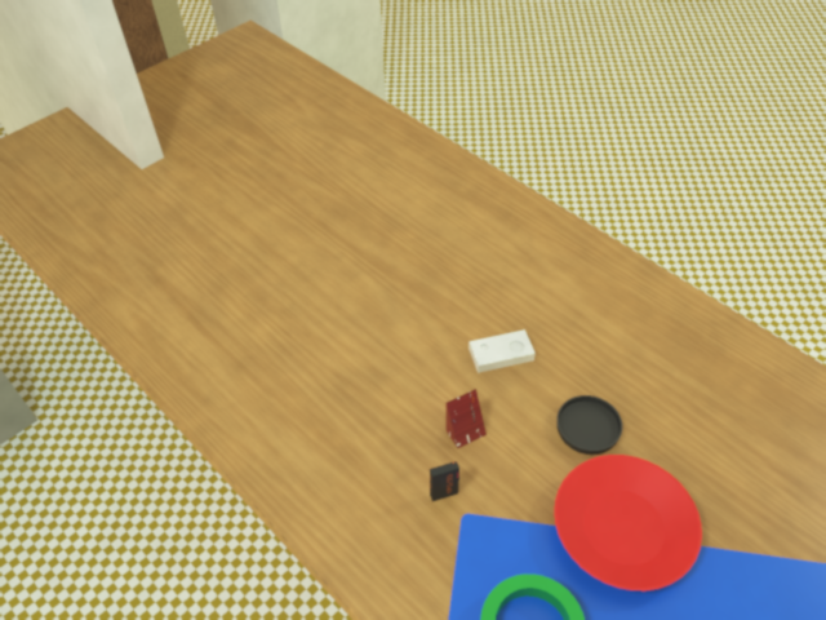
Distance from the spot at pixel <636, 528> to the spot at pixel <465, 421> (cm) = 22.5
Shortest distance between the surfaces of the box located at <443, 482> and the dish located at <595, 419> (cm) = 14.3
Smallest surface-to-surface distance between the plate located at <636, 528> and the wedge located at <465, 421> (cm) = 11.3
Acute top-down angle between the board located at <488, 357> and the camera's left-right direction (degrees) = 14
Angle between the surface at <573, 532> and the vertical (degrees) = 57
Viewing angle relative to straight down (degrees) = 40
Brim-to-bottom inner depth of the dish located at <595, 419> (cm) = 0.9
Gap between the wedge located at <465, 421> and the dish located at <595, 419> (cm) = 8.6
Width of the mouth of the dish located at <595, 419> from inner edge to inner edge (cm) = 7.4
